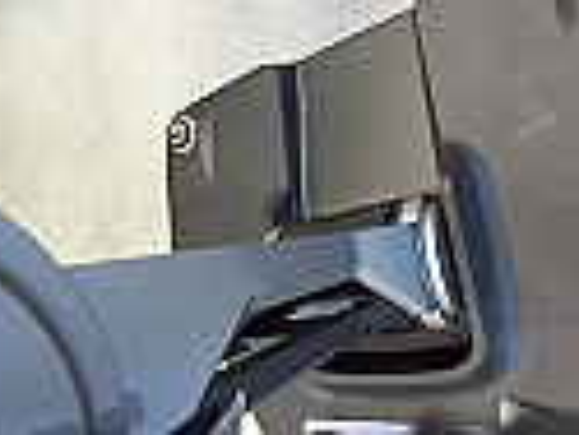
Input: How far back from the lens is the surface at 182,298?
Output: 16.0cm.
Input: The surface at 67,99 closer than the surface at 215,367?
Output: No.
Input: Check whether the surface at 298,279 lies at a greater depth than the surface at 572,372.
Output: No.
